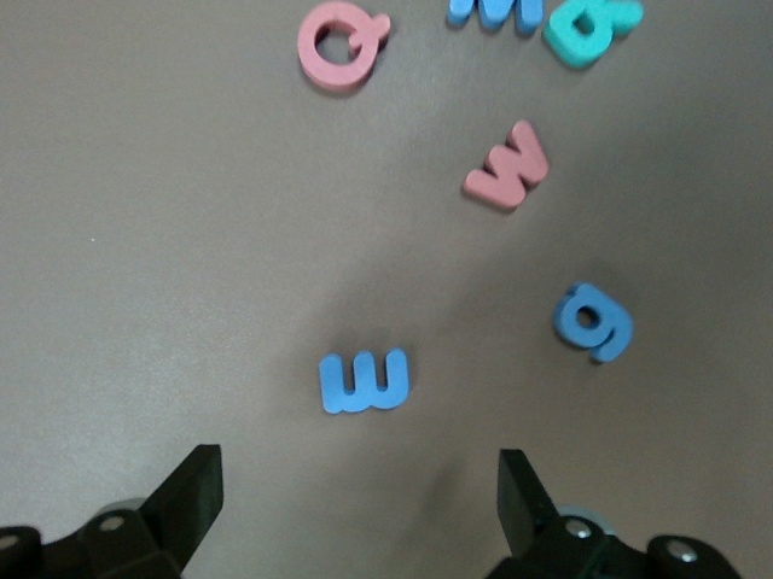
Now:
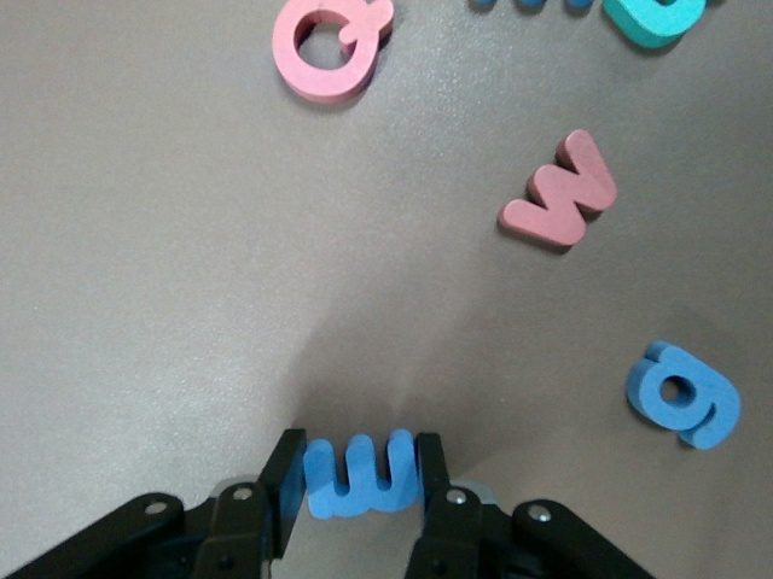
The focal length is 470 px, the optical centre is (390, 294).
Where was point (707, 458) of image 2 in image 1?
[608, 368]
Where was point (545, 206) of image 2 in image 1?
[496, 177]
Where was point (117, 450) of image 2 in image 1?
[155, 358]
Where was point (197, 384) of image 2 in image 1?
[223, 305]
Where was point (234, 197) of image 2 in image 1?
[260, 159]
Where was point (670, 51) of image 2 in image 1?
[589, 69]
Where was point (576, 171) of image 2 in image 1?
[520, 151]
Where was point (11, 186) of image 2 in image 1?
[77, 141]
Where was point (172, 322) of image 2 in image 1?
[205, 256]
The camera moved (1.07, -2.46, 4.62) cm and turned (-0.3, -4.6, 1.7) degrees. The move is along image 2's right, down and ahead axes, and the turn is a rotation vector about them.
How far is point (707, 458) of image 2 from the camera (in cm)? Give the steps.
Same point in image 1: (608, 368)
Lens distortion: small
Corrected for the turn = (608, 368) rotated by (0.3, 4.6, -1.7) degrees = (658, 361)
Parallax in y = 361 - 458 = -97 px
Pixels from centre = 361 - 294 = 67 px
Depth = (focal length · move down - pixels from centre · move ahead) / parallax = (470 · (-2.46) - 67 · 4.62) / (-97) = (-1156.2 - 309.54) / (-97) = -1465.74 / (-97) = 15.1 cm
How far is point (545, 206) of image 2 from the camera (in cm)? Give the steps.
Same point in image 1: (496, 177)
Lens distortion: small
Corrected for the turn = (496, 177) rotated by (0.3, 4.6, -1.7) degrees = (533, 168)
Parallax in y = 168 - 206 = -38 px
Pixels from centre = 168 - 294 = -126 px
Depth = (focal length · move down - pixels from centre · move ahead) / parallax = (470 · (-2.46) - (-126) · 4.62) / (-38) = (-1156.2 - (-582.12)) / (-38) = -574.08 / (-38) = 15.1 cm
